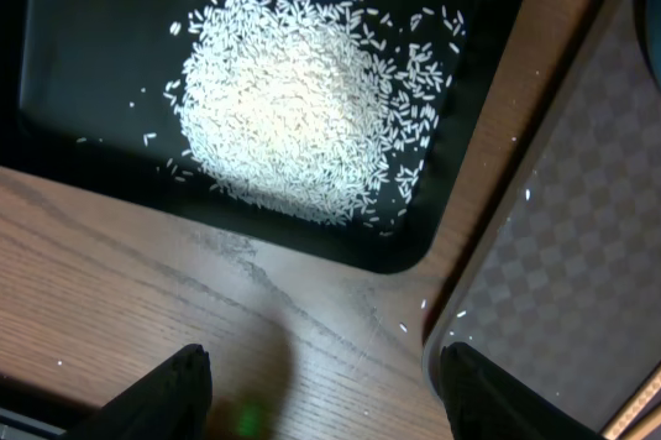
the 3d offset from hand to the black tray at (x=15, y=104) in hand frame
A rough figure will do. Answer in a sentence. To bring the fingertips to the black tray, the gripper must move 7in left, 1in up and 7in forward.
